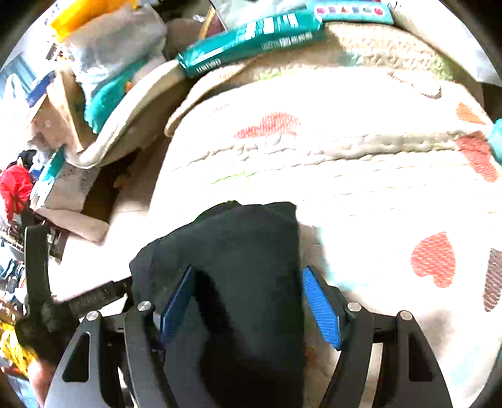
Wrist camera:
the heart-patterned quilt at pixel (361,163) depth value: 0.177 metres.
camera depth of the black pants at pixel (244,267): 0.117 metres.
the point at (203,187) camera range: 0.238 metres.
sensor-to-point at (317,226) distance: 0.173 metres.
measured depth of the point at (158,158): 1.001 metres.
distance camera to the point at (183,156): 0.287 metres.
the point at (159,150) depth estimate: 1.037 metres.
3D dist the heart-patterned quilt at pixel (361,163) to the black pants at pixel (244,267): 0.162 metres.
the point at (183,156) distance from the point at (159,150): 0.917 metres.
